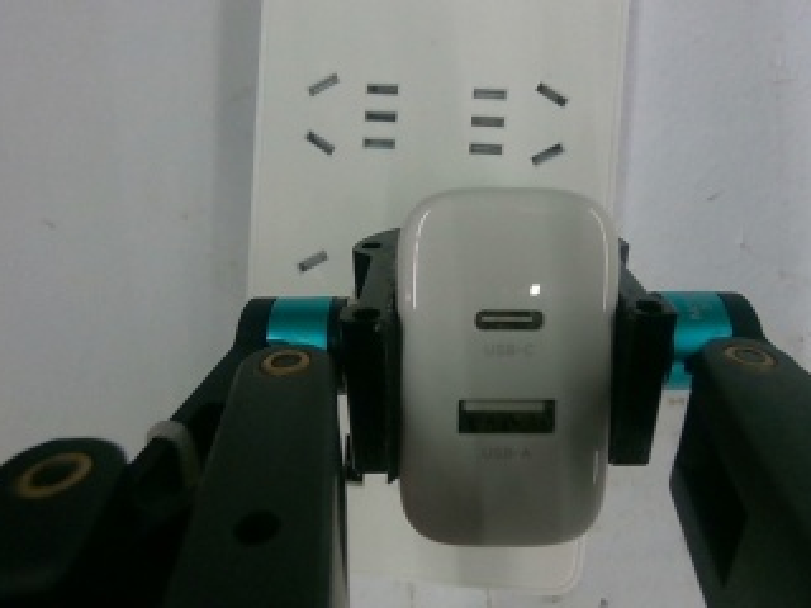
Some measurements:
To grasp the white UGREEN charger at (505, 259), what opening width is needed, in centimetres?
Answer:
~3.4 cm
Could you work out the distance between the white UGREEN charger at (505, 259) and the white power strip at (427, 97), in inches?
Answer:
~2.2 in
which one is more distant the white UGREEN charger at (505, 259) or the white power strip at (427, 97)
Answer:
the white power strip
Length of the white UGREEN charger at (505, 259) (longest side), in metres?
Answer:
~0.061 m
